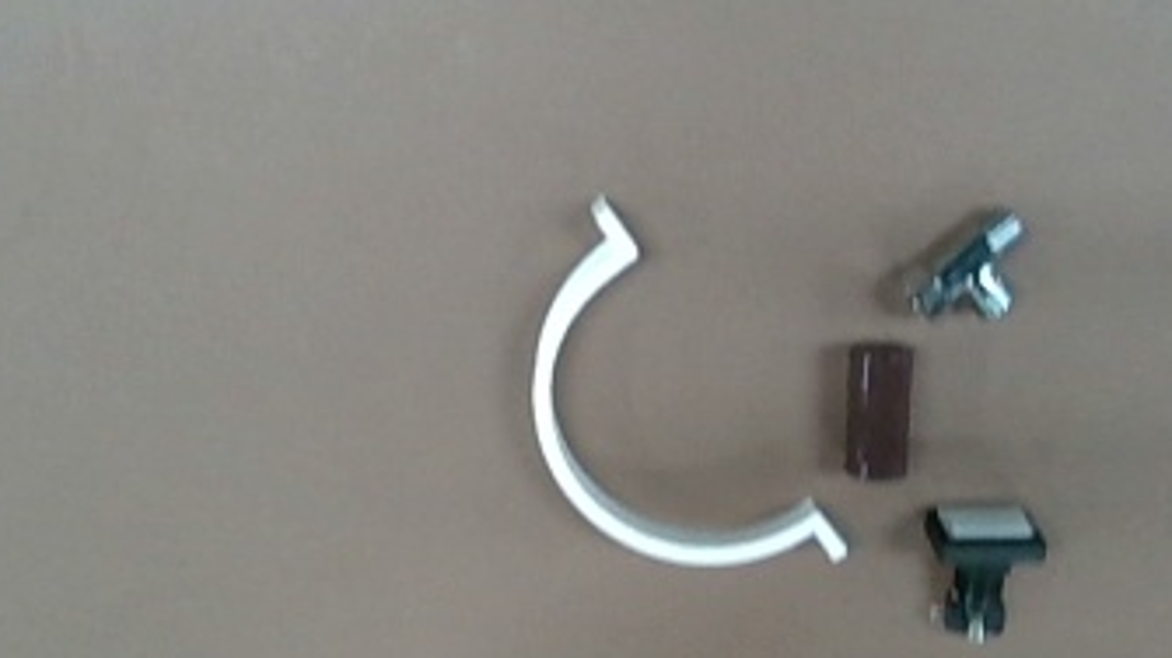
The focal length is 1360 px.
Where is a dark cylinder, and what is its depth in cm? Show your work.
Location: (876, 453)
Edges: (875, 478), (881, 345)
Apparent size = √((881 - 875)² + (478 - 345)²) = 133 px
True size ≈ 6.2 cm
Distance = focal length × true size / apparent size = 1360 × 6.2 / 133 = 63.4 cm
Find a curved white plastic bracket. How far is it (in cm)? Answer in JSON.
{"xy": [806, 523], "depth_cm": 63.0}
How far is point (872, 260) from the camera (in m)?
0.62
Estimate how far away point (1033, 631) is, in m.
0.67
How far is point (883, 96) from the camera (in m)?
0.61
